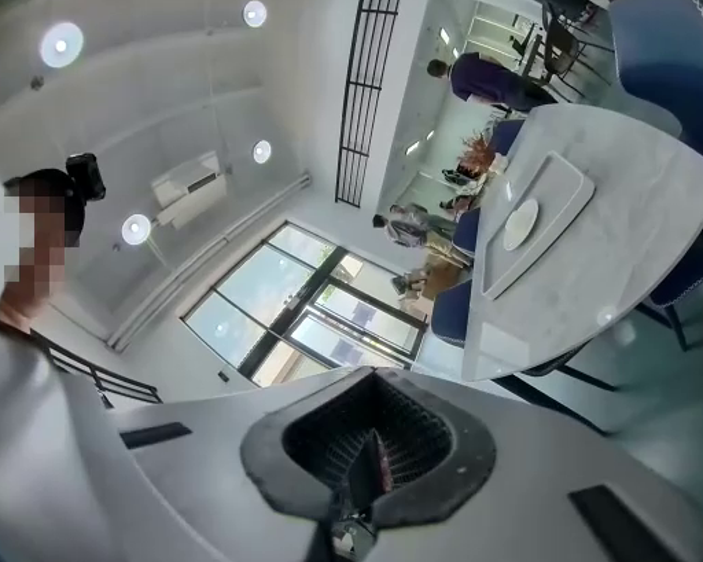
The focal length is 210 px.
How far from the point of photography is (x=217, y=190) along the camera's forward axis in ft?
12.348

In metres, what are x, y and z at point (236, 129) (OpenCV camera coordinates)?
(-2.630, -3.272, 3.693)

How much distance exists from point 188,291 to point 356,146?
4.670 m

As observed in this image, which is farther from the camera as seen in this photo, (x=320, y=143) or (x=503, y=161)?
(x=320, y=143)

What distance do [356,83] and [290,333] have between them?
500.7 centimetres

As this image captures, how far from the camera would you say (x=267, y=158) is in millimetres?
4069

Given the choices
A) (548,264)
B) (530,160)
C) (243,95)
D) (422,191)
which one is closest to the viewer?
(548,264)

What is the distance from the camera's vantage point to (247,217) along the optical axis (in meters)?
4.373

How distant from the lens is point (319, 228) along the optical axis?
16.224 feet

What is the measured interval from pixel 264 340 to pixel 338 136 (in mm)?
4517

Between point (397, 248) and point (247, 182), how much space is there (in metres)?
4.120

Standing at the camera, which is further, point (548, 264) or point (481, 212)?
point (481, 212)

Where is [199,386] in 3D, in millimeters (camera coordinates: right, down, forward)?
(-2407, 1674, 2772)

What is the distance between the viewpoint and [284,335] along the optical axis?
3776mm

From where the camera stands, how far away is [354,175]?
4744mm

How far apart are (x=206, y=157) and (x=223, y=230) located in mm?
1557

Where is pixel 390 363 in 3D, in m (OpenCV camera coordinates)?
(0.709, 1.551, 3.718)

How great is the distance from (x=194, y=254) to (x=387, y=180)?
4604 mm

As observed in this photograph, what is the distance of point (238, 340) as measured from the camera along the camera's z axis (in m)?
3.549

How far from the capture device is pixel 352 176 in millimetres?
4816

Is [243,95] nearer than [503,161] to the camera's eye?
No

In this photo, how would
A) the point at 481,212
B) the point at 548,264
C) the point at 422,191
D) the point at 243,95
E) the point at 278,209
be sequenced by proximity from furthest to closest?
1. the point at 422,191
2. the point at 278,209
3. the point at 243,95
4. the point at 481,212
5. the point at 548,264

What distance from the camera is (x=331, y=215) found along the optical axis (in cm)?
523.4
